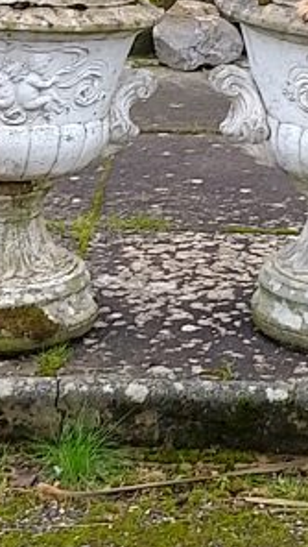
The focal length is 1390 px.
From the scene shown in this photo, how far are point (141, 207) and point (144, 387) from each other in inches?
56.3

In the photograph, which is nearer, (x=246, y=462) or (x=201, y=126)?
(x=246, y=462)

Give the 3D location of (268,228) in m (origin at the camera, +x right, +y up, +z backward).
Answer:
(0.38, 0.15, -4.56)

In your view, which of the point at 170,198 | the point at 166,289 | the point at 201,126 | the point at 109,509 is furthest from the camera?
the point at 201,126

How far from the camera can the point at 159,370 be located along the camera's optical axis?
349 centimetres

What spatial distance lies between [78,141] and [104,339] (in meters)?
0.55

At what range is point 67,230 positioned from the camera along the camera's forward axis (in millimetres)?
4521

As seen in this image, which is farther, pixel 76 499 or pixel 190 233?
pixel 190 233

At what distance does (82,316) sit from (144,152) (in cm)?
188

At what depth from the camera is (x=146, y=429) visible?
3.43 metres

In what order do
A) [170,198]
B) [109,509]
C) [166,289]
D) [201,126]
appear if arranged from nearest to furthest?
[109,509], [166,289], [170,198], [201,126]

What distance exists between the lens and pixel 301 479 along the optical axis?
3331mm

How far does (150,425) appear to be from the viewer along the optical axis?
135 inches

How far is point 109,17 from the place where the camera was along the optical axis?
330 cm

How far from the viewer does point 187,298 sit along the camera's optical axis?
3940 mm

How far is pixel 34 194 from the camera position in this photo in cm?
357

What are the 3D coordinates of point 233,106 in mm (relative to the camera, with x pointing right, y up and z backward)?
(209, 440, -3650)

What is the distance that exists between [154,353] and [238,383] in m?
0.28

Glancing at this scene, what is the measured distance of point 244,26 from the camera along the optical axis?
11.5ft

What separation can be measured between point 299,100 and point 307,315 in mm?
567

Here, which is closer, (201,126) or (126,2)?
(126,2)

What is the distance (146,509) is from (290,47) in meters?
1.15

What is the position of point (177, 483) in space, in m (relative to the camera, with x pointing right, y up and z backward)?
(0.06, -0.49, -3.31)
